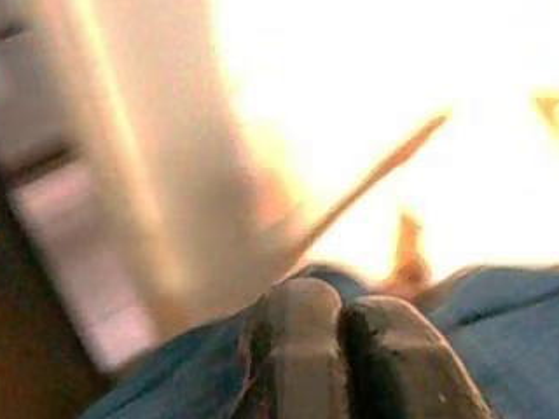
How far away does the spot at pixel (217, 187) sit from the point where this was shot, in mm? about 281 mm
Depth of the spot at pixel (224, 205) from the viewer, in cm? about 28.7 cm
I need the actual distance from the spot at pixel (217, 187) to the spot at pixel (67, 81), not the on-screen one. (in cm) about 10.2 cm
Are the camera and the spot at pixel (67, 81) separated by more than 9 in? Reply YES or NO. YES
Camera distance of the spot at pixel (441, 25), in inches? about 11.1 in
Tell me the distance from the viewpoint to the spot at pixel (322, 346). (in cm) about 7.5 cm
